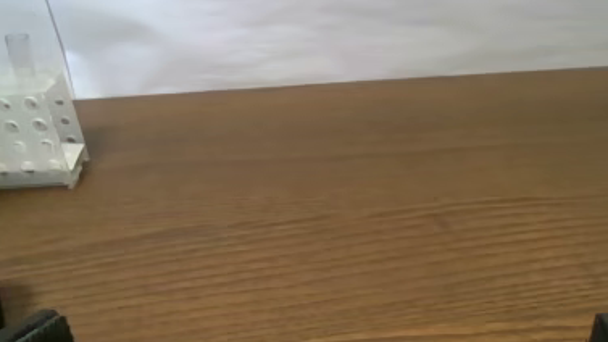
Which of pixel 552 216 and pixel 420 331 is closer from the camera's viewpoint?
pixel 420 331

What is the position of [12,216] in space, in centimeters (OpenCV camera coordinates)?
(-23.3, 3.7, 43.2)

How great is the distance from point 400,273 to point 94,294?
20.3 cm

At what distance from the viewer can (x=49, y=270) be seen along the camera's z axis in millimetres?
373

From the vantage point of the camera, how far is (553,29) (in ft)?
2.013

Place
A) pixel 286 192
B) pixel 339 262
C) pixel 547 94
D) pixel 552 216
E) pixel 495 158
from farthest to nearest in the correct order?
1. pixel 547 94
2. pixel 495 158
3. pixel 286 192
4. pixel 552 216
5. pixel 339 262

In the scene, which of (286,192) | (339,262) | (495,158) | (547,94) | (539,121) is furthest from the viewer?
(547,94)

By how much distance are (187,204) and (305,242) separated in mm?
111

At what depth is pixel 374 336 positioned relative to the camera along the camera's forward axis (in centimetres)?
30.8

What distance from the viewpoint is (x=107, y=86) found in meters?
0.617

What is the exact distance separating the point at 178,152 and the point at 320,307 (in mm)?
243

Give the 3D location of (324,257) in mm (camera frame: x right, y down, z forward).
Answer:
(15, 61, 370)

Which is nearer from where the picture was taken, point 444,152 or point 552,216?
point 552,216

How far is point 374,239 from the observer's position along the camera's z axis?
15.09 inches

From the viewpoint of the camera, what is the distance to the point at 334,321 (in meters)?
0.319

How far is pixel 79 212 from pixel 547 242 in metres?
0.363

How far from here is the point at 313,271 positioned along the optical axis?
1.174ft

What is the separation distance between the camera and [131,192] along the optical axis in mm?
453

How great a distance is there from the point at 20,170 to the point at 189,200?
0.150 metres

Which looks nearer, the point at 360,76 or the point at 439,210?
the point at 439,210

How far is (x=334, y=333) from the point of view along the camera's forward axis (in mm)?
312

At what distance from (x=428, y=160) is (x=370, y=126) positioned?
3.27 inches

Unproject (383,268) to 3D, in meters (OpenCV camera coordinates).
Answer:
(0.055, 0.067, 0.357)
